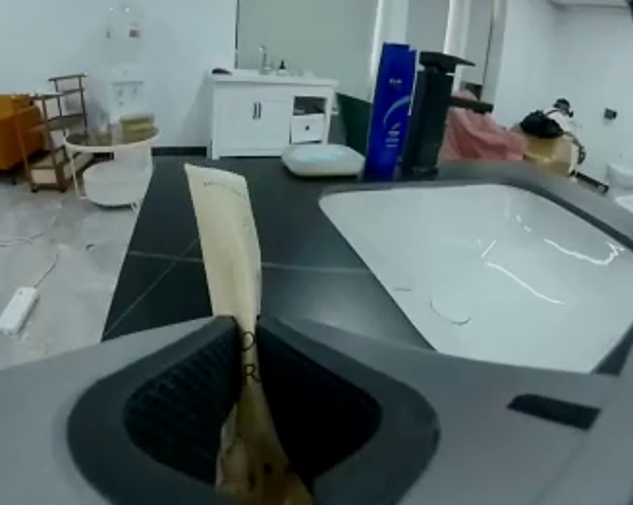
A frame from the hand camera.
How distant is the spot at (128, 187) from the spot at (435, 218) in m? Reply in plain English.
The spot at (435, 218) and the spot at (128, 187) sit about 1.71 meters from each other.
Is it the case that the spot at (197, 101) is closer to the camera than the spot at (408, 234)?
Nope
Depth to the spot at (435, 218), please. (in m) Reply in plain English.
In this image, the depth of the spot at (435, 218) is roughly 0.36 meters.
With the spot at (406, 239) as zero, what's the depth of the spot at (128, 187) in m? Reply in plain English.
The spot at (128, 187) sits deeper in the scene than the spot at (406, 239), by 1.16 meters.
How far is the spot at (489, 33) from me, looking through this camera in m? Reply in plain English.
The range from the camera to the spot at (489, 33) is 3.15 meters.
